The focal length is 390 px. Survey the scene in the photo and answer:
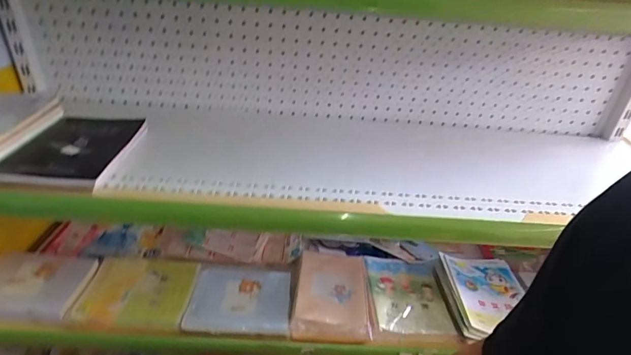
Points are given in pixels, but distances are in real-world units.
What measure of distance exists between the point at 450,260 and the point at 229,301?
44.4cm

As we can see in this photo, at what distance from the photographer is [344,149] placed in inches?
32.71

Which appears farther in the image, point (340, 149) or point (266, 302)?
point (340, 149)

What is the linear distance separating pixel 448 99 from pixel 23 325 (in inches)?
34.04

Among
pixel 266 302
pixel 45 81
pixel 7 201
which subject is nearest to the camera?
pixel 7 201

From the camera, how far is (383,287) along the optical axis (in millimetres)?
749

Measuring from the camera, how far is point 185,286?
2.356ft

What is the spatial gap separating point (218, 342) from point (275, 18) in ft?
1.878

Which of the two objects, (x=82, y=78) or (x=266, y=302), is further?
(x=82, y=78)

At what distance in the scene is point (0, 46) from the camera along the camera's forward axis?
0.713 m

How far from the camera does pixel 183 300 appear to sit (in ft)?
2.261

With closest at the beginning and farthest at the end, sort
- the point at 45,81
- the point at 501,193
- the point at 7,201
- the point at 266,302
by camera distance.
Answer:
the point at 7,201 < the point at 266,302 < the point at 45,81 < the point at 501,193

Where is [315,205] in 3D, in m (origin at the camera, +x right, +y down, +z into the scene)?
(0.000, 0.038, 0.524)

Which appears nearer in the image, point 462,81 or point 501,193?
point 462,81

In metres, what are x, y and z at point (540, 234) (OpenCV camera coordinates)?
(0.307, 0.077, 0.527)

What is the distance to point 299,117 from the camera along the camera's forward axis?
0.807 m

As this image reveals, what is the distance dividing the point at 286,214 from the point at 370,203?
118 millimetres

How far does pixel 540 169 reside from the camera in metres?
0.848

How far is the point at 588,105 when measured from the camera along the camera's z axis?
2.586 feet

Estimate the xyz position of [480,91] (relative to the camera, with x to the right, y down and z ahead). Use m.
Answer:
(0.330, -0.172, 0.773)

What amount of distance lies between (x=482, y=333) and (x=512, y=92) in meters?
0.465

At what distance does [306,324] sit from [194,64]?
1.736 feet

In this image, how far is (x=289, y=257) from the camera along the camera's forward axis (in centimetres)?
80.4
